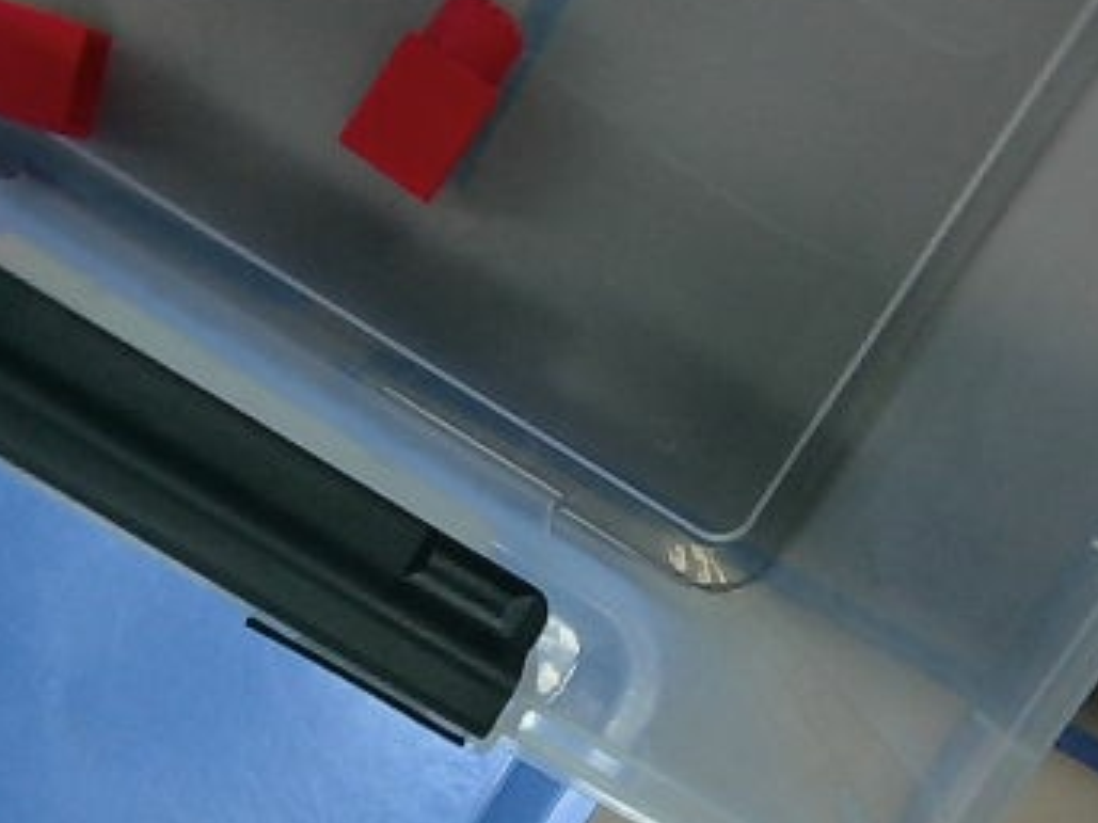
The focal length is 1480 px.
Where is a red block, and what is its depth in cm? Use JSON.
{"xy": [436, 91], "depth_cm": 41.5}
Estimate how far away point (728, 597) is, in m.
0.47
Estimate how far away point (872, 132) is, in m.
0.45
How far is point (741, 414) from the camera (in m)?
0.47
